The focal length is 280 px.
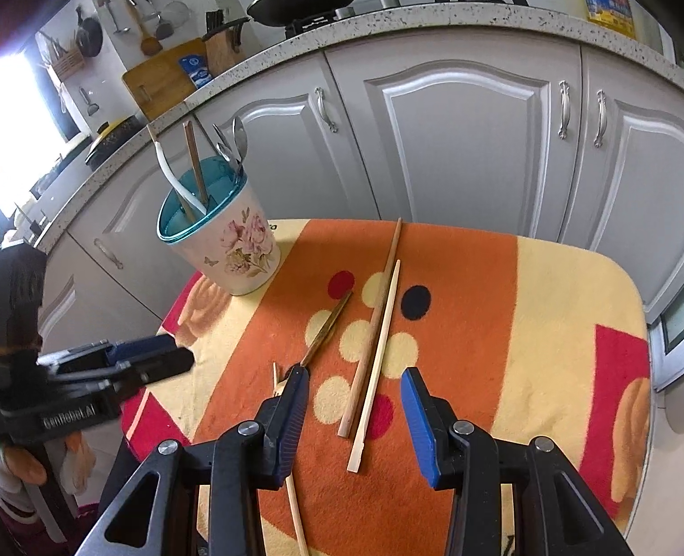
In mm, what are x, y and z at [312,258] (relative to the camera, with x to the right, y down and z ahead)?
(-35, -23, 326)

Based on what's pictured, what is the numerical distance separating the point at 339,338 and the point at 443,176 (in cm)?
43.5

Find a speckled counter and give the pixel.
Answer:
(393, 21)

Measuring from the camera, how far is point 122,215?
0.52m

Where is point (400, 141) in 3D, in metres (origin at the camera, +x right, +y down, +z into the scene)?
(0.114, -0.275, 0.498)

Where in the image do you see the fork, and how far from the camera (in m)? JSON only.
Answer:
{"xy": [326, 330], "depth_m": 0.251}

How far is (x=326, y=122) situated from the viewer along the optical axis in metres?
0.51

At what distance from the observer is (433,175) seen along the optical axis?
0.53 m

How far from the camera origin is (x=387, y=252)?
29.3 centimetres

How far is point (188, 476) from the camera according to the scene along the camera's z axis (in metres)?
0.06

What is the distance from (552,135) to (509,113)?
0.09m

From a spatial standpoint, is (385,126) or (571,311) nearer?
(571,311)

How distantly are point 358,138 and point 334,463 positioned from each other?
566 millimetres

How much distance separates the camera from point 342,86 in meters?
0.44

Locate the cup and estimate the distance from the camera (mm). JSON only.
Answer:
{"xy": [226, 246], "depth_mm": 266}

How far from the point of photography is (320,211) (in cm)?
77.9

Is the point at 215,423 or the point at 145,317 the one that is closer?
the point at 215,423

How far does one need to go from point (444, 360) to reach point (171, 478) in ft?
0.65

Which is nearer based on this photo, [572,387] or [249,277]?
[572,387]

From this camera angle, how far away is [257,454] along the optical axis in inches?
2.60
